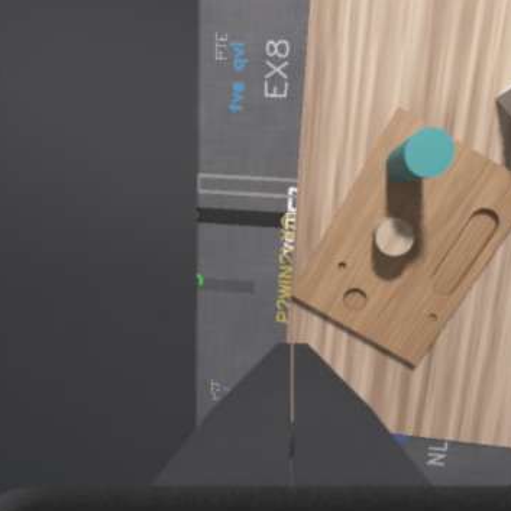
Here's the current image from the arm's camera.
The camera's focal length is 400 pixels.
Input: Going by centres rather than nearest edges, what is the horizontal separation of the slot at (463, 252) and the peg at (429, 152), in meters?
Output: Approx. 0.060 metres.
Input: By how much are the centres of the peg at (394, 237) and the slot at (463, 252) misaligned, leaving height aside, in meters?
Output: Approx. 0.043 metres.
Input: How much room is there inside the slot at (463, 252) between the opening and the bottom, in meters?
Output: Approx. 0.005 metres.
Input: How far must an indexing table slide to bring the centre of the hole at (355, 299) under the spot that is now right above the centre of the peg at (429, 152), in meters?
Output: Approx. 0.081 metres.
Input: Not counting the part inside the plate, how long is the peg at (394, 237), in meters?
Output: Approx. 0.024 metres.
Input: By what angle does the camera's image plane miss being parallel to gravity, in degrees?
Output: Approx. 76°.
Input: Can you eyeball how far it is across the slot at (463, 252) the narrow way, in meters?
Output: Approx. 0.017 metres.
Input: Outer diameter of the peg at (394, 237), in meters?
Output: Approx. 0.019 metres.
